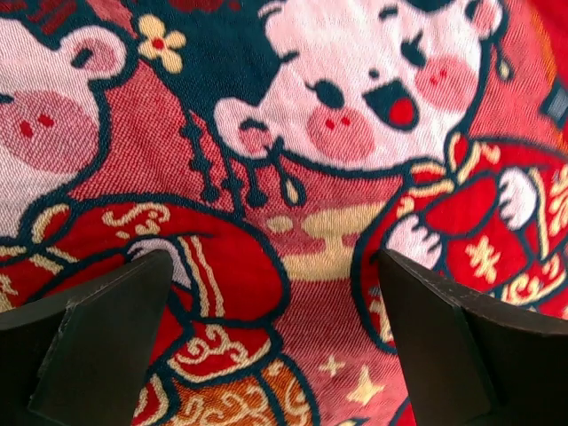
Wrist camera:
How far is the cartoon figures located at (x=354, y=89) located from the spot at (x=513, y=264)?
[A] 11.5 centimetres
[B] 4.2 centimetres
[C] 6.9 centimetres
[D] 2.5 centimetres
[A] 11.5 centimetres
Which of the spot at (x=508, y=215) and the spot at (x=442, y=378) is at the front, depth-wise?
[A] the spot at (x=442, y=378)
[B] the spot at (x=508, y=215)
[A] the spot at (x=442, y=378)
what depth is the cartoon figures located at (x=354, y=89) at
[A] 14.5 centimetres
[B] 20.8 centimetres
[A] 14.5 centimetres
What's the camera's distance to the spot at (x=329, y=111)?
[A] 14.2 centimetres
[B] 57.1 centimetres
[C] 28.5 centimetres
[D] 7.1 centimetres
[A] 14.2 centimetres
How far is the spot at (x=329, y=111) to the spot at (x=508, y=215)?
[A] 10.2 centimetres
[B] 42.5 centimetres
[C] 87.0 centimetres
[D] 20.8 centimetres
[A] 10.2 centimetres
